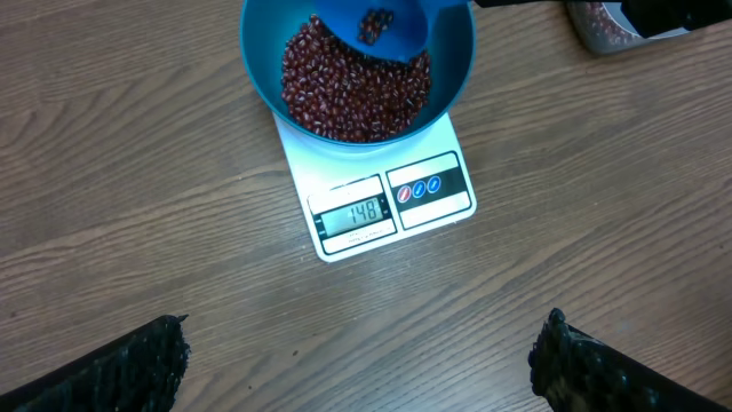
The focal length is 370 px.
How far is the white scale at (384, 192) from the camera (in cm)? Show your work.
Real span ≈ 15.2 cm
Edges: (297, 190), (457, 142)
Span in pixels = √((457 − 297)² + (190 − 142)²) = 167 px
Depth = focal length × real span / span in pixels = 370 × 15.2 / 167 = 33.7 cm
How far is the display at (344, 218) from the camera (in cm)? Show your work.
Real span ≈ 5.3 cm
Edges: (324, 225), (380, 207)
Span in pixels = √((380 − 324)² + (225 − 207)²) = 59 px
Depth = focal length × real span / span in pixels = 370 × 5.3 / 59 = 33.2 cm
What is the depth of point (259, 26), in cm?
27.8
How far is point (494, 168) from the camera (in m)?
0.365
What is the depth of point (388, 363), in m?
0.338
